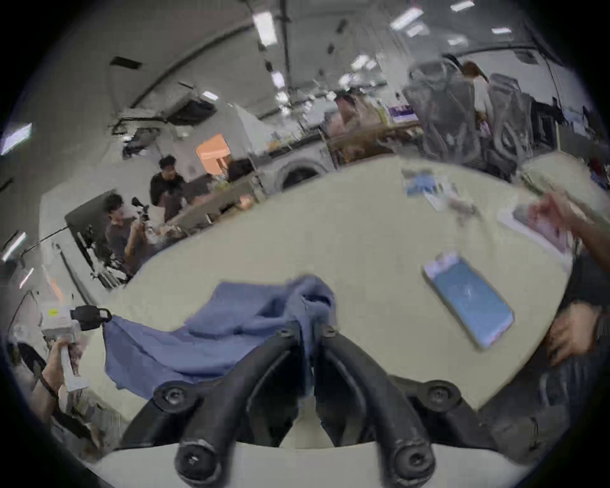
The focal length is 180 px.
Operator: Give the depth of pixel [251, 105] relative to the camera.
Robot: 594.9 cm.
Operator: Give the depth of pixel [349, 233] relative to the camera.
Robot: 40.3 cm.
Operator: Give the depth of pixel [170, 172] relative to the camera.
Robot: 162.5 cm.
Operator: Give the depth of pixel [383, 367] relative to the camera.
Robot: 16.0 cm.
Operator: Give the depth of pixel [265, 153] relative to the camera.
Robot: 125.5 cm.
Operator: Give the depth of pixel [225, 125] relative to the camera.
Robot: 479.3 cm.
